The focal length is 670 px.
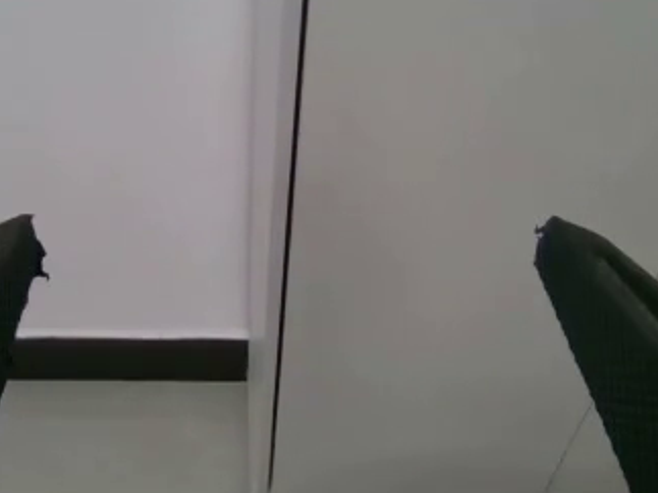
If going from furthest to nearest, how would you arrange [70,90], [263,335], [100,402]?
[100,402] → [70,90] → [263,335]

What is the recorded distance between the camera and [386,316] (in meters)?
0.508

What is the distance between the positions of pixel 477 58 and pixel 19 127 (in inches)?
19.53

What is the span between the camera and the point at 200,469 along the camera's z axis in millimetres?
793

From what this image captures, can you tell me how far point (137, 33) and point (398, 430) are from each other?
454 mm

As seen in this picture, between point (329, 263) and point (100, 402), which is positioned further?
point (100, 402)

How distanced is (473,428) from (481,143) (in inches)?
11.23

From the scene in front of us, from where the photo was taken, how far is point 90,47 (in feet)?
2.110

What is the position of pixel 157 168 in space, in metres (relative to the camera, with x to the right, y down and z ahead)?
(-0.193, -0.088, 0.722)

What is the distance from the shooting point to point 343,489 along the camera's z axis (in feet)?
2.086

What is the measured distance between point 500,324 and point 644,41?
0.721ft

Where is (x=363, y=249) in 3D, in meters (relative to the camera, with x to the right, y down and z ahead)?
(0.021, 0.002, 0.467)

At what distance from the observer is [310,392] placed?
0.543 m

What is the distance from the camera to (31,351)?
819 mm

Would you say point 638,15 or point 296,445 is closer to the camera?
point 638,15

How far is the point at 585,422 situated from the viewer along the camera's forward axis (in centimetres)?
62.0

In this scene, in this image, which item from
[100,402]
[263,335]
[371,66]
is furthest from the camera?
[100,402]

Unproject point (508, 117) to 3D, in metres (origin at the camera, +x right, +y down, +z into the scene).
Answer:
(0.107, -0.080, 0.428)

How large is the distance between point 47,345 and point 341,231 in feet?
1.770

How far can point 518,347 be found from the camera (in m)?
0.549

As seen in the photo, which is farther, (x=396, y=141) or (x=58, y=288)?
(x=58, y=288)

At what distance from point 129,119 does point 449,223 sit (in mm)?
387

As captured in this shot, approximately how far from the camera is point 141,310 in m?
0.825
